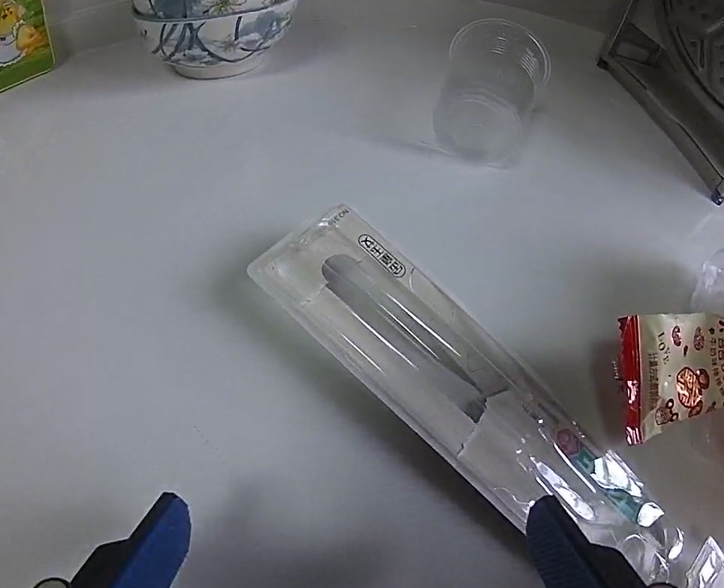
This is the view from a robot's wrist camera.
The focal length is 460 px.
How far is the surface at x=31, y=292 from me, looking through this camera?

Estimated at 175 millimeters.

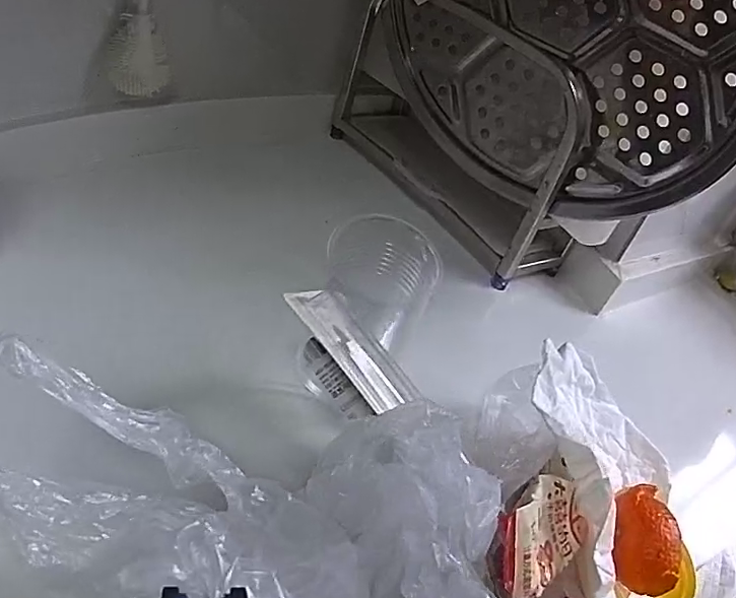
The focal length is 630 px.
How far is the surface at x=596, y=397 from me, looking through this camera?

Estimated at 324 millimeters.

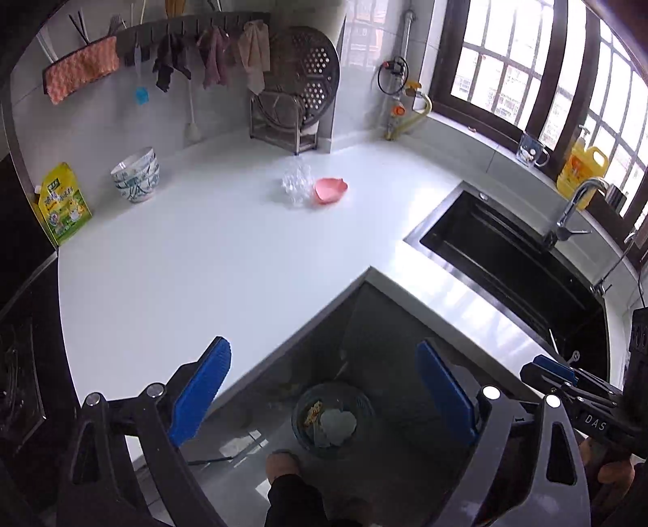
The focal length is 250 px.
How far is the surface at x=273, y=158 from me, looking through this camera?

Estimated at 598 millimeters.

